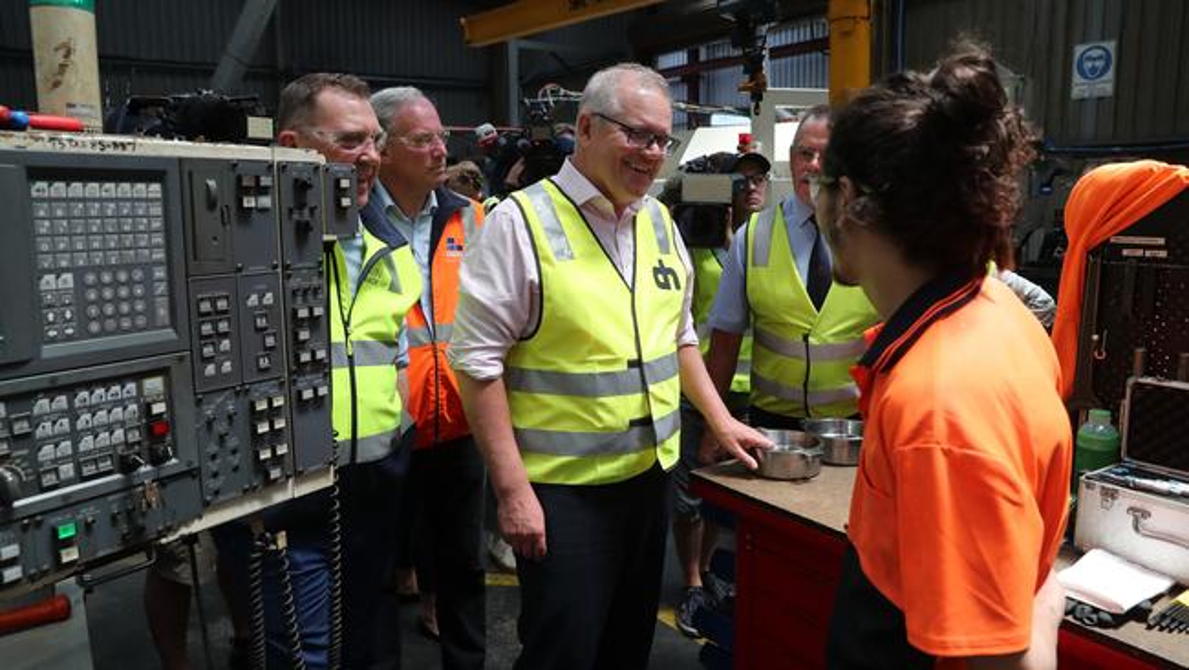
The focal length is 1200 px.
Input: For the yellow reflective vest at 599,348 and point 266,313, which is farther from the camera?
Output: the yellow reflective vest at 599,348
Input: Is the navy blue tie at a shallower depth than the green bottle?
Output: no
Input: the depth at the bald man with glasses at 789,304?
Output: 3.12 meters
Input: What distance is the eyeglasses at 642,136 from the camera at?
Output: 2.60 meters
